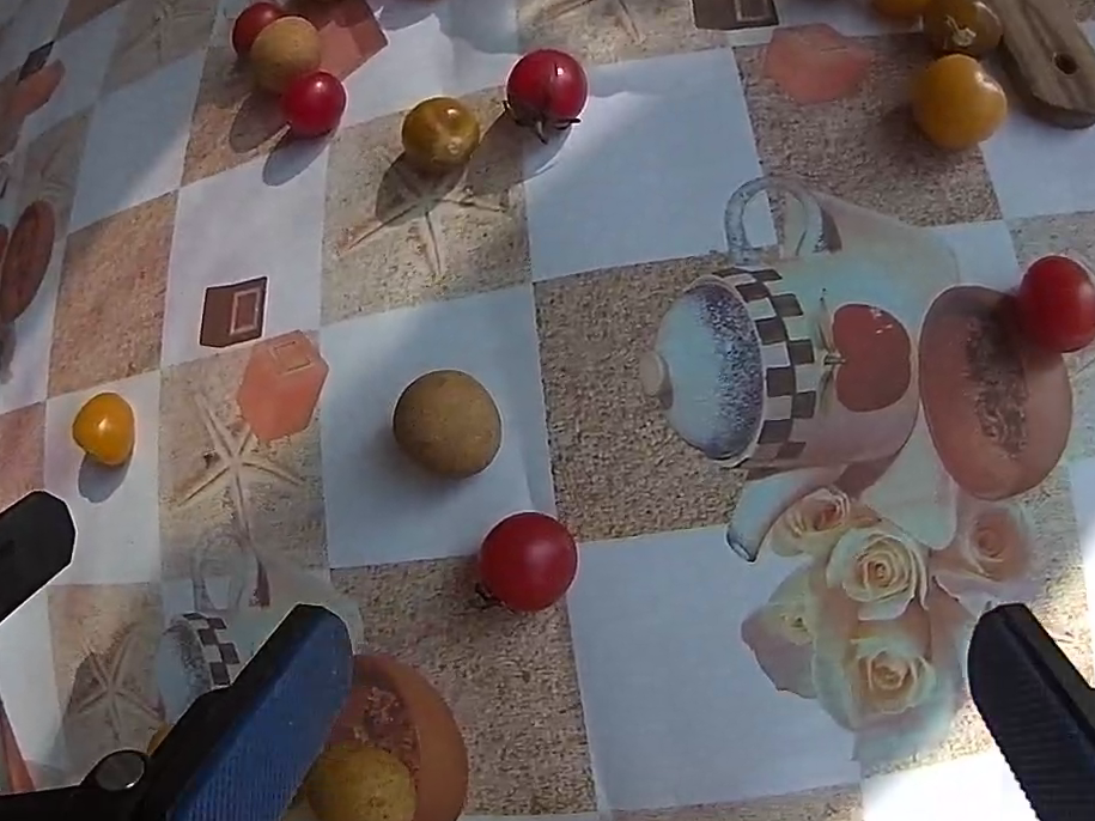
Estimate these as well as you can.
(1) Would shifting the tan round fruit @ (445, 425) to the left, in the camera's view, reduce its clearance from the red tomato @ (1064, 312)?
Solution: no
(2) To centre the red tomato @ (1064, 312), which direction would be counterproductive to pan, left or right?
Solution: left
